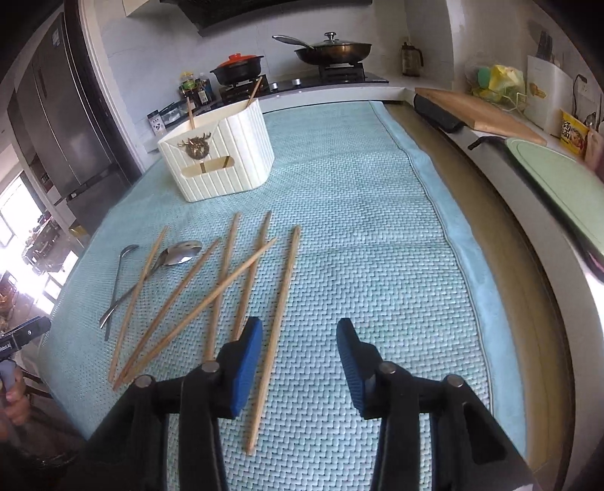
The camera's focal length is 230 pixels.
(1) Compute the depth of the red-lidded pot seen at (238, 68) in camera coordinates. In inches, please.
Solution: 27.5 inches
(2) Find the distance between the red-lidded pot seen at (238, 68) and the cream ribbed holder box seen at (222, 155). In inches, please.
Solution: 30.9 inches
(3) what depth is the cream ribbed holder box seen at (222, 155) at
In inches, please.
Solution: 11.8 inches
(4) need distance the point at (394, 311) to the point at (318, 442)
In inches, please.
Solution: 4.9 inches
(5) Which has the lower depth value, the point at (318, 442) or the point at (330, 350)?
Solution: the point at (318, 442)
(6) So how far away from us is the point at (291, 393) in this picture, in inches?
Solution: 6.2 inches
